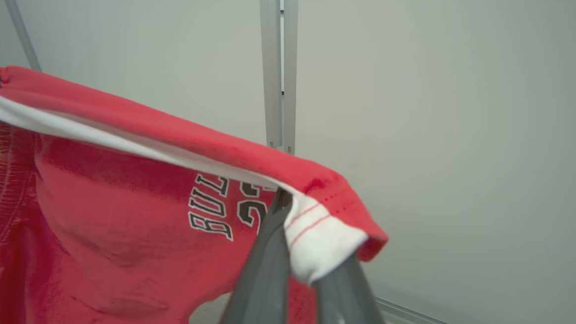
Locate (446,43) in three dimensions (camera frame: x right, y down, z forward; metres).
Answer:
(0.230, -0.172, 0.341)

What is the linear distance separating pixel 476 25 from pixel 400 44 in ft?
0.324

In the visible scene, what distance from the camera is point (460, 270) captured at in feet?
1.671

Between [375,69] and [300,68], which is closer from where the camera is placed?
[375,69]

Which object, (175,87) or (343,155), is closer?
(343,155)

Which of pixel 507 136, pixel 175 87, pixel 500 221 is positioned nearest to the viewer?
pixel 507 136

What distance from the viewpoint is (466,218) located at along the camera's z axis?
1.472 feet

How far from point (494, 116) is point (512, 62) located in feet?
0.257

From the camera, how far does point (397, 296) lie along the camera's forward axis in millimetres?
638

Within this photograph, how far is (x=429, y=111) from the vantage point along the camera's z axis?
390 mm

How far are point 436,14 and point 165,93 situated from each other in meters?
0.576

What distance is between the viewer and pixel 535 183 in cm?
37.2

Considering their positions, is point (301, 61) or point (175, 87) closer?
point (301, 61)

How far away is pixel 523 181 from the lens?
0.379 metres

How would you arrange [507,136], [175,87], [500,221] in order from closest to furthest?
[507,136], [500,221], [175,87]

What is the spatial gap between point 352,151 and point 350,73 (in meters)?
0.148

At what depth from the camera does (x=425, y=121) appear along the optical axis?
1.315 feet

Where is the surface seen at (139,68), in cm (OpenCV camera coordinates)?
(-36.3, -22.8, 59.3)

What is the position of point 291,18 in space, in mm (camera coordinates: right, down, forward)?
(7, -241, 405)

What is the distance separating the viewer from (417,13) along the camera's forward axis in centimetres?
33.7

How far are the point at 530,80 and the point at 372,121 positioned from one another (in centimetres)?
22.3

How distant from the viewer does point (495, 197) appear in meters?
0.408
